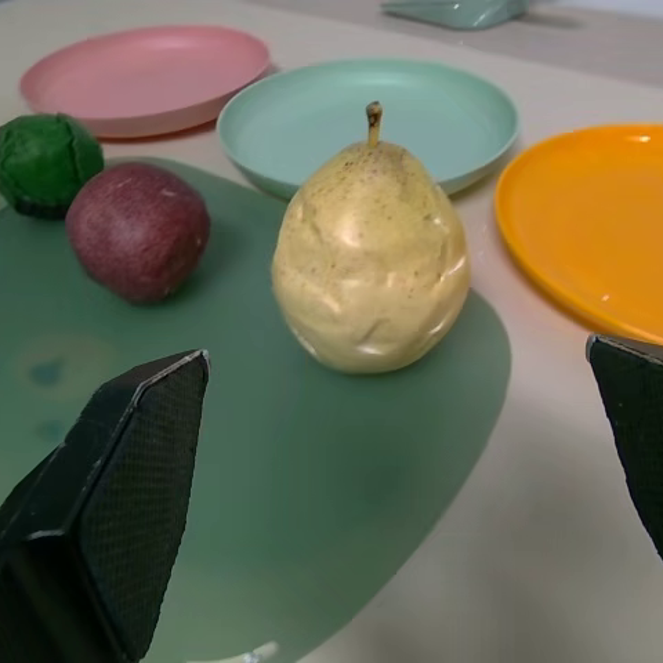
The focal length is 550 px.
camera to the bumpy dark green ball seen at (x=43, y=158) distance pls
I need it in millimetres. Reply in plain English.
Along the camera's viewing axis, the bumpy dark green ball seen at (x=43, y=158) is 277 millimetres out.
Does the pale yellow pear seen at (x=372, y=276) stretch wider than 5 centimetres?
yes
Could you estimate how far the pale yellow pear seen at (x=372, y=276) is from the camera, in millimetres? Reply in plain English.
The distance from the camera to the pale yellow pear seen at (x=372, y=276) is 174 millimetres.
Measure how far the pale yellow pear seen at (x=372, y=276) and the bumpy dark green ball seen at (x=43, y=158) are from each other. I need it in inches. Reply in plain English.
distance from the pale yellow pear seen at (x=372, y=276) to the bumpy dark green ball seen at (x=43, y=158) is roughly 8.1 inches
